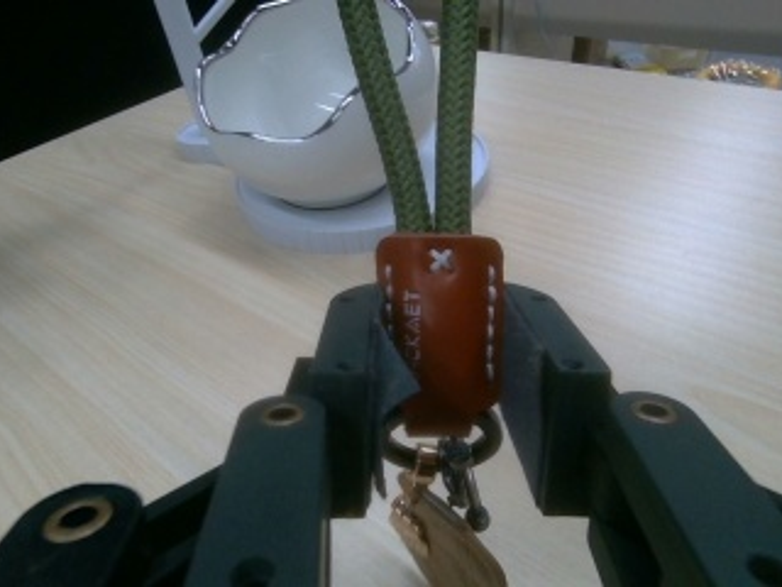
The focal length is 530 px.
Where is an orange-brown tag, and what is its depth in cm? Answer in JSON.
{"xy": [438, 270], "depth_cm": 8.2}
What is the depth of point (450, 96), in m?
0.083
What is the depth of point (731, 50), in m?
1.418
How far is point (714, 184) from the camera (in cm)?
32.3
